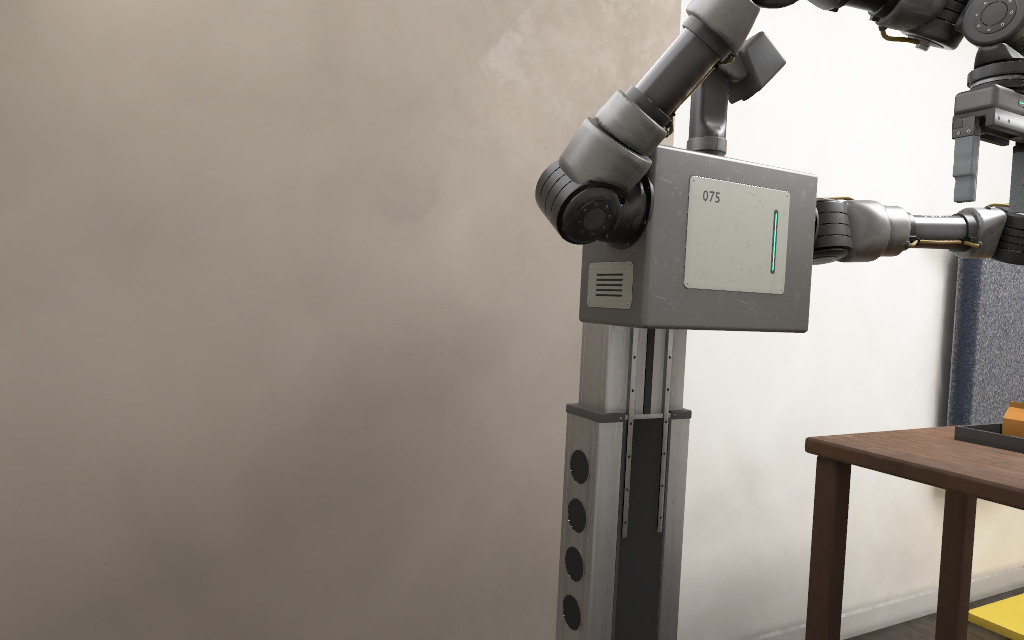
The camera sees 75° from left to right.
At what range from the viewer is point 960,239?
1.206 m

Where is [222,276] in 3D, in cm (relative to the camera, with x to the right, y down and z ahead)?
(-52.5, -7.9, 121.1)

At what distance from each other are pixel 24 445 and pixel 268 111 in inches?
27.47

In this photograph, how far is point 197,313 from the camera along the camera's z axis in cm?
119.6

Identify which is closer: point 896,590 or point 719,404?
point 719,404

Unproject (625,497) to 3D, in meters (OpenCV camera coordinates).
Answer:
(0.205, 0.320, 1.206)

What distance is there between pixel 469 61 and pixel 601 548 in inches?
39.76

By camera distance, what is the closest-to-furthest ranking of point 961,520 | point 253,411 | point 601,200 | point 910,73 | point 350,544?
point 601,200, point 253,411, point 350,544, point 961,520, point 910,73

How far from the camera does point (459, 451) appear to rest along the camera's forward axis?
4.748ft

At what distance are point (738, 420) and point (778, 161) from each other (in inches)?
31.31

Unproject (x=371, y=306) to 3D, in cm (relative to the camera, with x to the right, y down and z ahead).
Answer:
(-28.2, -2.7, 134.1)

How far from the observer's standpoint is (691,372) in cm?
191.4

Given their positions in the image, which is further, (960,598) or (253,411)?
(960,598)

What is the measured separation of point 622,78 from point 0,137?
1.233m

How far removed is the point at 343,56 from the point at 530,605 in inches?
49.44

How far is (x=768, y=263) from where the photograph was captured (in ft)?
3.523

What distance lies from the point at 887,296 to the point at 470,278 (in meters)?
1.638

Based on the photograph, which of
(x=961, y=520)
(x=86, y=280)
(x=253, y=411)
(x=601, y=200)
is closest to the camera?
(x=601, y=200)

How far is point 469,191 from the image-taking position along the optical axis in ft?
4.680

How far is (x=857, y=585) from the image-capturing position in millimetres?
2315

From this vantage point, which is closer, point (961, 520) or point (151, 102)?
point (151, 102)

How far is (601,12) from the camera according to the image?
155.7 centimetres

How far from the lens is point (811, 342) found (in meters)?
2.142
